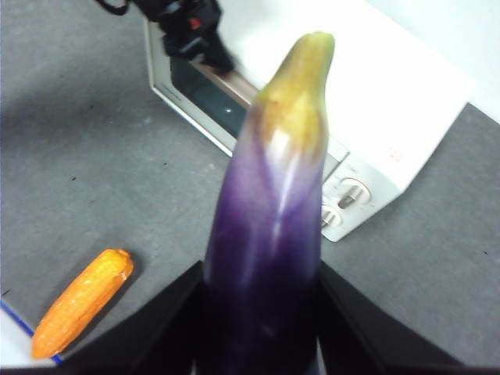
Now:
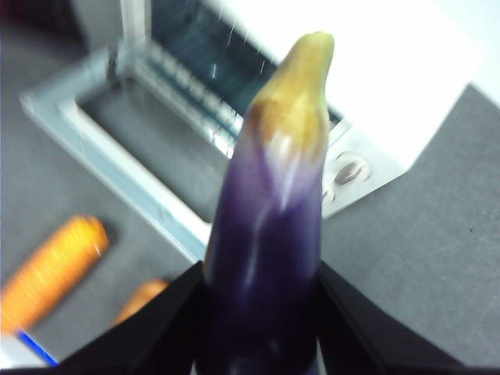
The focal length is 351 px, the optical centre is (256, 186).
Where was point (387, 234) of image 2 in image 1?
[399, 259]
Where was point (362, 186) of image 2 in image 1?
[364, 210]
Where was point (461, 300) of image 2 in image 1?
[480, 323]
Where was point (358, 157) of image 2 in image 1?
[358, 182]
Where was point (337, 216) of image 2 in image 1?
[347, 240]
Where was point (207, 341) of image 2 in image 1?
on the gripper
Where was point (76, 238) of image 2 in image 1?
[106, 266]
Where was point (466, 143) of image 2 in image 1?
[475, 167]
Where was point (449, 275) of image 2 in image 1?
[466, 298]
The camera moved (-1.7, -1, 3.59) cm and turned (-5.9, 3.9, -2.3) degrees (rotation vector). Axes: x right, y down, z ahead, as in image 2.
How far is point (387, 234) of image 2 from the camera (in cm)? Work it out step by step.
In image 1: (399, 259)
Lens distortion: small
Without the rotation = (399, 259) rotated by (5.9, -3.9, 2.3) degrees = (368, 226)
Parallax in x = 368 - 387 = -19 px
Pixels from centre = 368 - 256 = 112 px
Depth = (focal length * move right - pixels from centre * move ahead) / parallax = (351 * (-1.7) - 112 * 3.59) / (-19) = (-596.7 - 402.08) / (-19) = -998.78 / (-19) = 52.6 cm
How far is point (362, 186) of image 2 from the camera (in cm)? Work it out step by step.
In image 1: (364, 210)
Lens distortion: small
Without the rotation = (364, 210) rotated by (5.9, -3.9, 2.3) degrees = (338, 177)
Parallax in x = 338 - 362 = -24 px
Pixels from centre = 338 - 256 = 82 px
Depth = (focal length * move right - pixels from centre * move ahead) / parallax = (351 * (-1.7) - 82 * 3.59) / (-24) = (-596.7 - 294.38) / (-24) = -891.08 / (-24) = 37.1 cm
